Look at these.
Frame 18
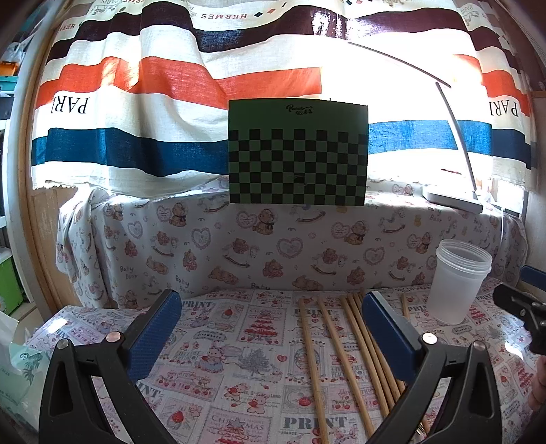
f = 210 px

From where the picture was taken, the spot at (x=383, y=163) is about 37.3 centimetres away.
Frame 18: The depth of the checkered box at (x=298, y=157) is 24.5 centimetres.
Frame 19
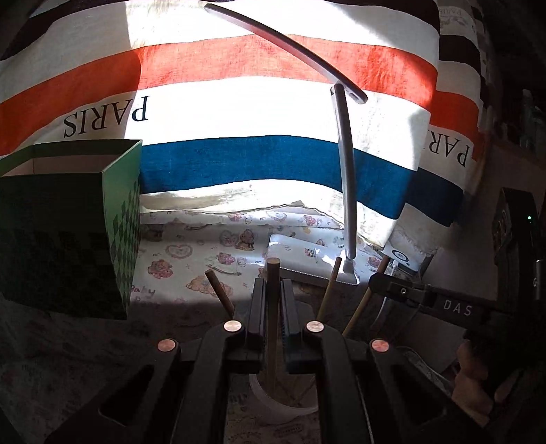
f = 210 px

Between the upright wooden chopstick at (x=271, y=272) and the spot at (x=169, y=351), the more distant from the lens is the upright wooden chopstick at (x=271, y=272).
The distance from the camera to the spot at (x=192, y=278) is 21.9 centimetres.
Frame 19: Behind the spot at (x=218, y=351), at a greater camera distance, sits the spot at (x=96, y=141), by 10.4 centimetres.
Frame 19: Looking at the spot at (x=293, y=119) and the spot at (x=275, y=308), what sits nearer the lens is the spot at (x=275, y=308).
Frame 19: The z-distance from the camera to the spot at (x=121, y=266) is 14.0 centimetres.
